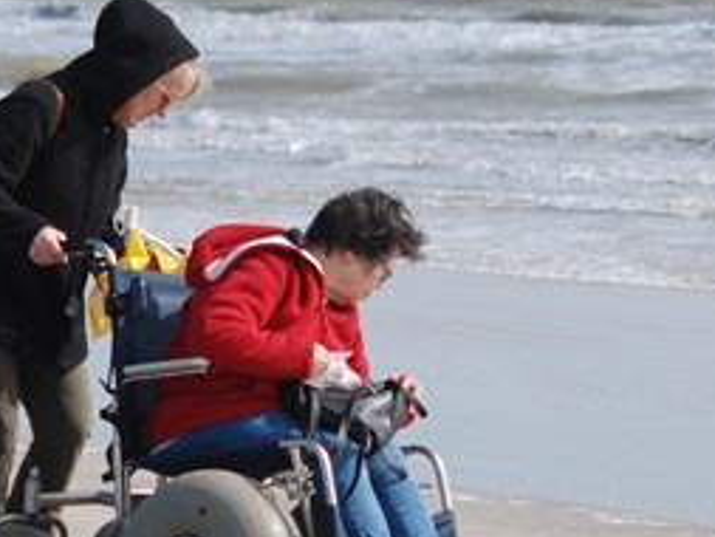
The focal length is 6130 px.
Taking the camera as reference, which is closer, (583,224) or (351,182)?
(583,224)

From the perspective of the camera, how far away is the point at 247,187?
39.9 m

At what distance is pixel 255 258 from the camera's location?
39.7ft

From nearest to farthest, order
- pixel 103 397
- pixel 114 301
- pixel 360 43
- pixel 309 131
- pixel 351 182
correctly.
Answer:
pixel 114 301 → pixel 103 397 → pixel 351 182 → pixel 309 131 → pixel 360 43

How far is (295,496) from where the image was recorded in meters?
12.1

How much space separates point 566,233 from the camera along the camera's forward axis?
33711 mm

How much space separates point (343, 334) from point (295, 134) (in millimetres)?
36586

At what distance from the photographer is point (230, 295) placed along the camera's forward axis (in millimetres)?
11974

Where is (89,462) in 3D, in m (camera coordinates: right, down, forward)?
(-0.80, 0.58, 18.25)

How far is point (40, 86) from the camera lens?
40.9 feet

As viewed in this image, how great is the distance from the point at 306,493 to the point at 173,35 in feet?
3.57

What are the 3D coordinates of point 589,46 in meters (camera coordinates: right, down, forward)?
(2.71, -2.59, 71.68)

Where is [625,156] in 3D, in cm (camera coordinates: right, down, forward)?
(197, -82, 4491)

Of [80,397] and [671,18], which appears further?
[671,18]

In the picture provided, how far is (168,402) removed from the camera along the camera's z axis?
12.4 metres

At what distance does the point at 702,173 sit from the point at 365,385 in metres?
30.4

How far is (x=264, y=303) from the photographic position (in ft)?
39.5

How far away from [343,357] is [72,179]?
78 centimetres

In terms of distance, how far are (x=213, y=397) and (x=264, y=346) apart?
0.40m

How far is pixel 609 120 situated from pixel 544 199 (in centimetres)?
1392

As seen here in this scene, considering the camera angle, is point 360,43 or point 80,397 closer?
point 80,397

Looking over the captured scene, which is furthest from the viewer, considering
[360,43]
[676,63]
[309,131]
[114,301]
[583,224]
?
[360,43]

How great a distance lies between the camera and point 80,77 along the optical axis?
12.6m
